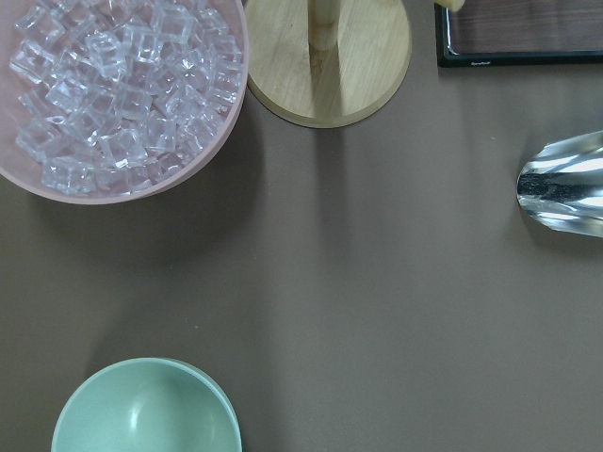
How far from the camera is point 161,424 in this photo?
1.184 feet

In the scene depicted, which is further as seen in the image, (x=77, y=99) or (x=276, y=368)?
(x=276, y=368)

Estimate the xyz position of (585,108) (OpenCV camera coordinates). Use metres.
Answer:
(0.244, -0.100, 0.374)

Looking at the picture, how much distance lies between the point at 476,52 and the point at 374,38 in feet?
0.288

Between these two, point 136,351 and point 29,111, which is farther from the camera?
point 136,351

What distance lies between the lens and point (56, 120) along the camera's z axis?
1.066 ft

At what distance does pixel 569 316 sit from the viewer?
14.30 inches

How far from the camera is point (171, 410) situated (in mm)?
361

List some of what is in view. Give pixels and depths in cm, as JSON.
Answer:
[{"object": "cubes", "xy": [114, 86], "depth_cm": 33.1}, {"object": "metal scoop", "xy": [562, 182], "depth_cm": 35.4}, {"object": "pink container", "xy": [123, 195], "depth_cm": 28.0}]

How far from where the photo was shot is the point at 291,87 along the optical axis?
0.369m

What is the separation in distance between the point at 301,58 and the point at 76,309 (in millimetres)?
285

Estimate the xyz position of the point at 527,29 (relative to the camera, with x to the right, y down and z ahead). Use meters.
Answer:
(0.193, -0.168, 0.373)

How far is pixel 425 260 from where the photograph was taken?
368mm

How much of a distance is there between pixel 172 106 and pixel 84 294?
0.178 metres

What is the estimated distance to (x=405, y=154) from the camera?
1.225 feet

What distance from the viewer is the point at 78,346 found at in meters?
0.366

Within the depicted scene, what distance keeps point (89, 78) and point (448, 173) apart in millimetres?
297
